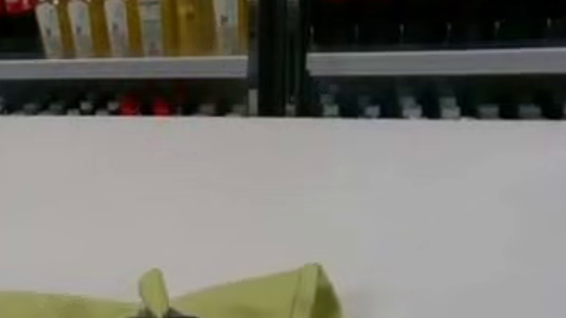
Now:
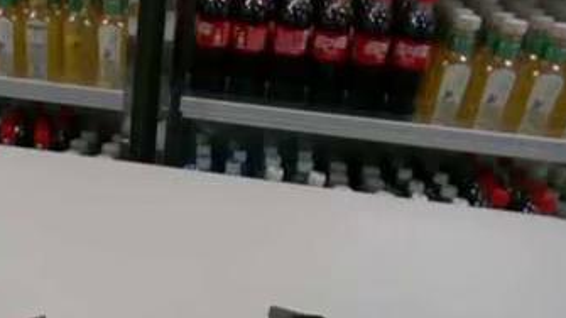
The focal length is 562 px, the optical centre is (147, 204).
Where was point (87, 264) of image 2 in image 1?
[269, 223]
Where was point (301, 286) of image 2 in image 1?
[523, 227]
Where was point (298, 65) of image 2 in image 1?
[437, 0]
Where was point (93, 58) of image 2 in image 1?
[209, 26]
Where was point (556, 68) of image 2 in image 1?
out of view
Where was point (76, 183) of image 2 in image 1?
[233, 144]
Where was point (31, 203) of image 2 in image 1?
[192, 169]
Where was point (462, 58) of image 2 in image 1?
out of view
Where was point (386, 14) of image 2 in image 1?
out of view
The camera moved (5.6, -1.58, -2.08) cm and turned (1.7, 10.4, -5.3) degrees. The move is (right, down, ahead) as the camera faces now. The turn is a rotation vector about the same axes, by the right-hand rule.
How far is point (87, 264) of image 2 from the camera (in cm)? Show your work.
Match in image 1: (269, 223)
Lens distortion: small
Without the rotation = (269, 223) rotated by (-1.7, -10.4, 5.3) degrees = (162, 245)
Disparity in x = 162 - 87 = 75 px
Pixels from centre = 162 - 147 = 15 px
Depth = (focal length · move right - pixels from centre · move ahead) / disparity = (562 · 5.6 - 15 · (-2.08)) / 75 = (3147.2 - (-31.2)) / 75 = 3178.4 / 75 = 42.4 cm
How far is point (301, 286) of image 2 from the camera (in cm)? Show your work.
Match in image 1: (523, 227)
Lens distortion: small
Without the rotation = (523, 227) rotated by (-1.7, -10.4, 5.3) degrees = (387, 268)
Disparity in x = 387 - 301 = 86 px
Pixels from centre = 387 - 147 = 240 px
Depth = (focal length · move right - pixels from centre · move ahead) / disparity = (562 · 5.6 - 240 · (-2.08)) / 86 = (3147.2 - (-499.2)) / 86 = 3646.4 / 86 = 42.4 cm
